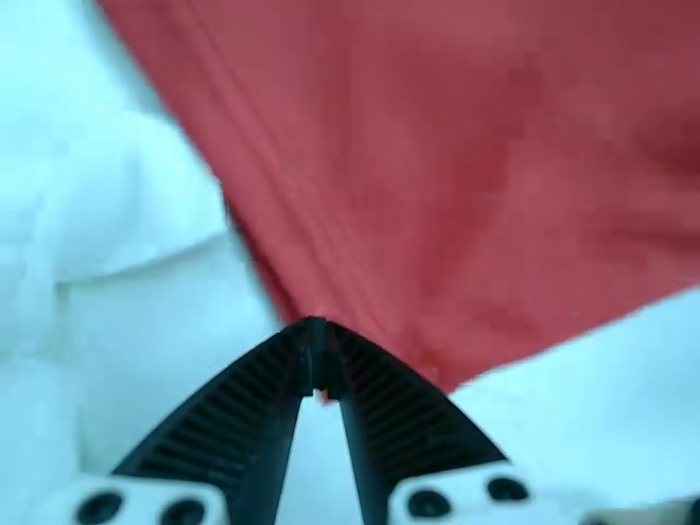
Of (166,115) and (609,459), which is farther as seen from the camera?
(609,459)

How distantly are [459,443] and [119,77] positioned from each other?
0.404 feet

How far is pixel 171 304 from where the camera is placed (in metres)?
0.162

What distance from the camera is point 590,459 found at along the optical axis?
0.192m

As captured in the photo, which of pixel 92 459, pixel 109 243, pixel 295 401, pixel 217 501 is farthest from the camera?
pixel 92 459

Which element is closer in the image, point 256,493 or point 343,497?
point 256,493

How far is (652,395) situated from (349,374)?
0.439 feet

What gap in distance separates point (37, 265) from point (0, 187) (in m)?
0.022

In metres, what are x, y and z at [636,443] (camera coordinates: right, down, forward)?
(0.109, 0.069, 0.189)

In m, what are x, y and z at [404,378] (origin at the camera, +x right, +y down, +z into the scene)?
(0.011, 0.025, 0.104)

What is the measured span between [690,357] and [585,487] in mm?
66

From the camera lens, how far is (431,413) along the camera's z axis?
3.71 inches

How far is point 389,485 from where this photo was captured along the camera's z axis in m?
0.080

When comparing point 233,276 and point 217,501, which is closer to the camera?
point 217,501

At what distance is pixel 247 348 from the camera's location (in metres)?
0.169

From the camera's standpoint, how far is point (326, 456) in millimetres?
189

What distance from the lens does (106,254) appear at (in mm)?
145

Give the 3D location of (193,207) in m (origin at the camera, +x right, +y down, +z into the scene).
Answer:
(-0.046, -0.016, 0.144)

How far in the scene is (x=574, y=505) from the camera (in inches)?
7.94

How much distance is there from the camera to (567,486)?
197mm

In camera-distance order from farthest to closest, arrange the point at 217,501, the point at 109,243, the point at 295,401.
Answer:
1. the point at 109,243
2. the point at 295,401
3. the point at 217,501

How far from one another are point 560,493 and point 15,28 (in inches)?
9.39

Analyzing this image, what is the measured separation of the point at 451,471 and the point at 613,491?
15.8cm
